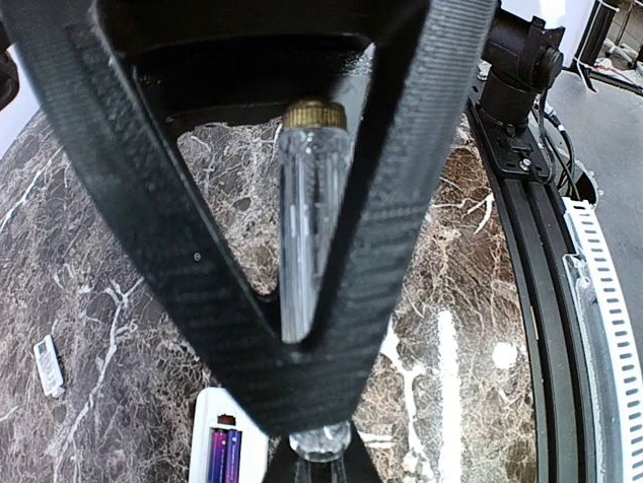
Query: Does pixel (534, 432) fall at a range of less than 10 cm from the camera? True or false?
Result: false
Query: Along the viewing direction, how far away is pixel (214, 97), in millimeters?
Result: about 74 mm
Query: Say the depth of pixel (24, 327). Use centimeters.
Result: about 24.1 cm
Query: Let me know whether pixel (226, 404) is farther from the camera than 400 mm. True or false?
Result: false
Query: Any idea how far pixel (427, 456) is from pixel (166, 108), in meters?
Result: about 0.238 m
